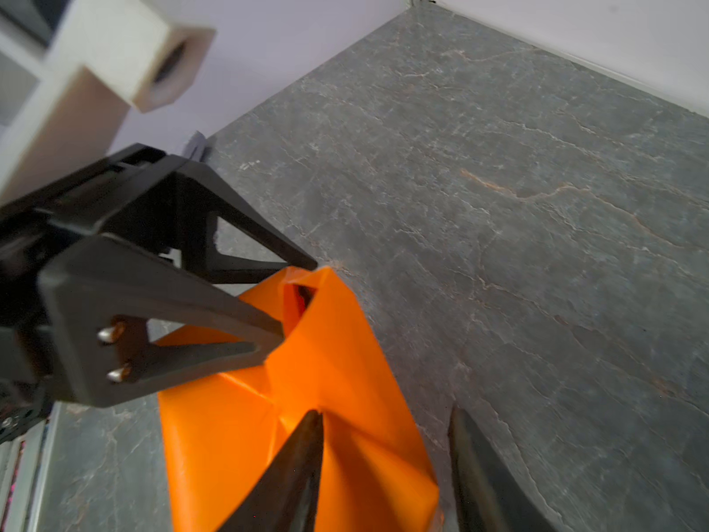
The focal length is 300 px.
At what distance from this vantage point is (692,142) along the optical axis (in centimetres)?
23.1

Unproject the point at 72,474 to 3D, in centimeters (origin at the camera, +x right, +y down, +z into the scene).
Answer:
(-27.0, 18.8, 32.7)

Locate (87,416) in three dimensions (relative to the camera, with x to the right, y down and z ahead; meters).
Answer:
(-0.282, 0.150, 0.356)

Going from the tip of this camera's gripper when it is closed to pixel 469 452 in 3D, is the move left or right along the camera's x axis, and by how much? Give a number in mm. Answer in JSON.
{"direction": "right", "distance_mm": 20}

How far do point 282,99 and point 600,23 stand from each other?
1.580 feet

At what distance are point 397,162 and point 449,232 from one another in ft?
0.40

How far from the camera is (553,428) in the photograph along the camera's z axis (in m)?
0.19

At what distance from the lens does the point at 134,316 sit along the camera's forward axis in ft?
0.39

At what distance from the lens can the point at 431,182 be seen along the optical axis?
12.78 inches

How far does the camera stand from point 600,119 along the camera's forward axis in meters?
0.28

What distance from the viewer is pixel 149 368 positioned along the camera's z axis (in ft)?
0.43

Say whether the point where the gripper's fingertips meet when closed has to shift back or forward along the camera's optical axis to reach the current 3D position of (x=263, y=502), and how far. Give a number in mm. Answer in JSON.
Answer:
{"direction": "back", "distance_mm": 32}

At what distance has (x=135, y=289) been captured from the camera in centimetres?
10.5

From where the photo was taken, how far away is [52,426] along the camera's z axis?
370 millimetres

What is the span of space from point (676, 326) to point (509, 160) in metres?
0.19

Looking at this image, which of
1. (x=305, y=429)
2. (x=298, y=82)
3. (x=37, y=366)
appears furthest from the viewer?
(x=298, y=82)

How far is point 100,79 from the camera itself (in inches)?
3.80

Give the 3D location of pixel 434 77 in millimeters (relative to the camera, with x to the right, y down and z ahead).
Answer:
(118, -258, 416)

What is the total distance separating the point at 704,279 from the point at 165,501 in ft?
1.47

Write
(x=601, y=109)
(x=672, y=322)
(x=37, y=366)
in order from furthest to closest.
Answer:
(x=601, y=109) → (x=672, y=322) → (x=37, y=366)

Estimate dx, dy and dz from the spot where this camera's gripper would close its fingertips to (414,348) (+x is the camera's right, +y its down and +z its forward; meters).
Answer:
(0.042, 0.017, 0.153)

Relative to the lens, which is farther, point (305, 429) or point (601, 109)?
point (601, 109)

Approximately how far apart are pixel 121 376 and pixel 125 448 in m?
0.27

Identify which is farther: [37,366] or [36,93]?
[37,366]

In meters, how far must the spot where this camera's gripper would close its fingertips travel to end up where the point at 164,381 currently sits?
0.09

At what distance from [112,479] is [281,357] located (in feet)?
1.04
